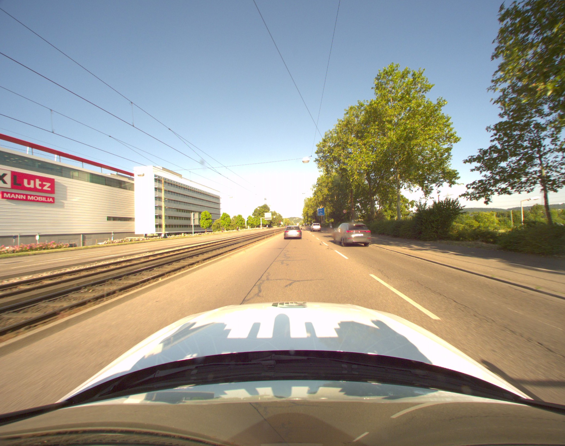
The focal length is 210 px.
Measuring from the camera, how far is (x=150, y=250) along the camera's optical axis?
17086 millimetres

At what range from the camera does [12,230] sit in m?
52.7

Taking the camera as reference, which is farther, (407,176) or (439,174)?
(407,176)

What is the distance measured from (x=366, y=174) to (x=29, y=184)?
83413mm

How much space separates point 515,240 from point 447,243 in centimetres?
443

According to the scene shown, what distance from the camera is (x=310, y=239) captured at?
72.4 ft

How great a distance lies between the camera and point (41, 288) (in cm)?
610

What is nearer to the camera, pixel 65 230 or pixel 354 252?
pixel 354 252

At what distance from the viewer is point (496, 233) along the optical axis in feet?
43.0

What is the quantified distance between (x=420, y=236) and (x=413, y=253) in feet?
24.2

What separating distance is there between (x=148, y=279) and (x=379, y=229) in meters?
23.4

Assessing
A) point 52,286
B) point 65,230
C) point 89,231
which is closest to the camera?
point 52,286

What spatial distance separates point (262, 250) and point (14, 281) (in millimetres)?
9911

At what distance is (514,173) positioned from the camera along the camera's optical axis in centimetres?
927

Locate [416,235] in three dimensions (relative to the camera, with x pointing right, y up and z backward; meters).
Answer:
(10.53, -1.08, -17.17)

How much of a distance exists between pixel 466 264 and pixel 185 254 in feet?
45.3

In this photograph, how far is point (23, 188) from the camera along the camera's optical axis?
5469 cm

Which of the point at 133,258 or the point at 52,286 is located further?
the point at 133,258

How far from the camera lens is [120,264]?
11.2 m

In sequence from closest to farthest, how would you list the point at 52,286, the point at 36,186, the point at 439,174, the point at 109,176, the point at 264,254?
1. the point at 52,286
2. the point at 264,254
3. the point at 439,174
4. the point at 36,186
5. the point at 109,176

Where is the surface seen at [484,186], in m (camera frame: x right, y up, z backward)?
(9.83, 1.73, -10.48)

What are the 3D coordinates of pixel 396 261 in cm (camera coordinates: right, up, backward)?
(457, -161, -881)

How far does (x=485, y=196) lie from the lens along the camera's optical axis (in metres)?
10.9
